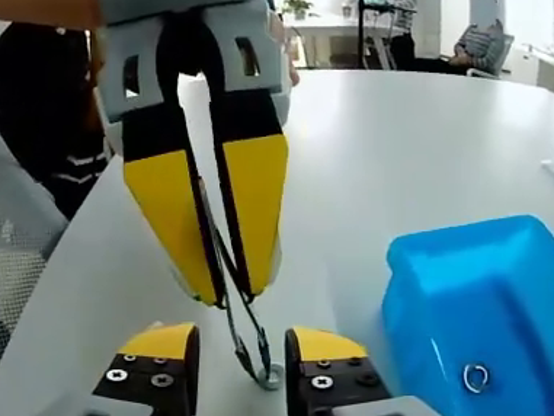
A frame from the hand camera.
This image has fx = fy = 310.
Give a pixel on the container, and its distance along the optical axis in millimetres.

(425, 300), 117 millimetres

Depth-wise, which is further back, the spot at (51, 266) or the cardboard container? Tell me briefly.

No cardboard container in view, so I can't say.

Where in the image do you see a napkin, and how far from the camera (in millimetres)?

I can't spot any napkin.

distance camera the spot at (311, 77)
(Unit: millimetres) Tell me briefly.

The spot at (311, 77) is at a depth of 601 millimetres.

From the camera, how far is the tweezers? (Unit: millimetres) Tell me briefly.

Measured from the camera, the tweezers is 161 millimetres away.

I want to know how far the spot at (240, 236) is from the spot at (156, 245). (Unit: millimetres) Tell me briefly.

The 3D distance between the spot at (240, 236) and the spot at (156, 245) comes to 164 millimetres.

